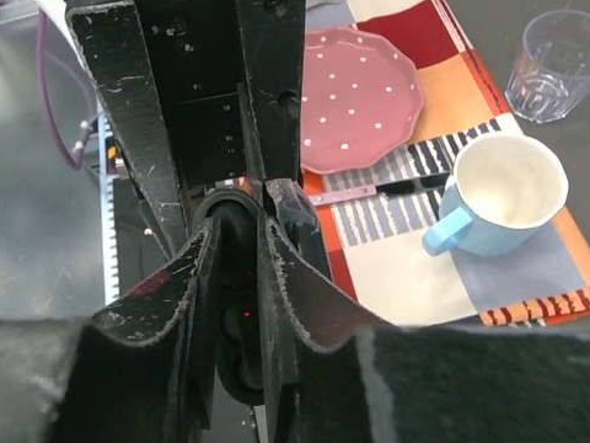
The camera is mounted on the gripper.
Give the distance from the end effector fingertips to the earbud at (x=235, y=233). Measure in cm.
0.7 cm
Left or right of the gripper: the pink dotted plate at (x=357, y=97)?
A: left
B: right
B: right
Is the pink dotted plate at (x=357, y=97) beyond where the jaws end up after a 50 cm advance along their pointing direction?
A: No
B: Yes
A: No
